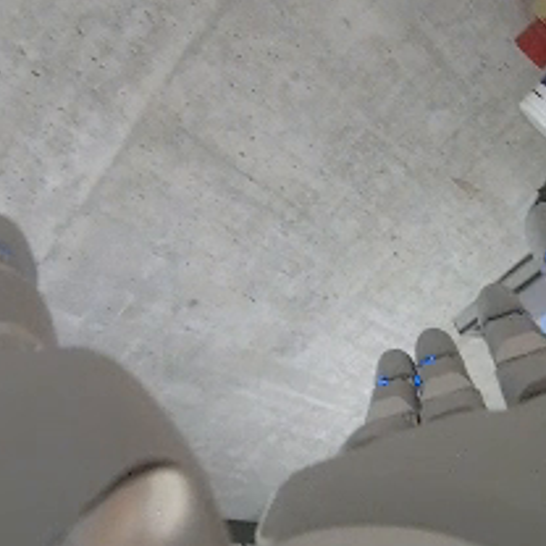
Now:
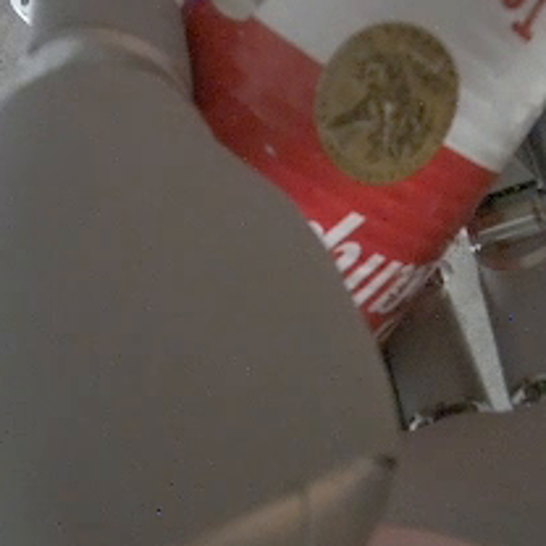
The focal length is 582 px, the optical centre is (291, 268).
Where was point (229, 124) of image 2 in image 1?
out of view
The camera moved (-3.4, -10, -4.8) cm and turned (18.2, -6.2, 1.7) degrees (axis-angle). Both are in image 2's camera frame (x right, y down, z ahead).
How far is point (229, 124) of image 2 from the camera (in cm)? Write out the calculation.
Same point in image 1: out of view, so can't triangulate
Depth by eye ≈ 8.6 cm
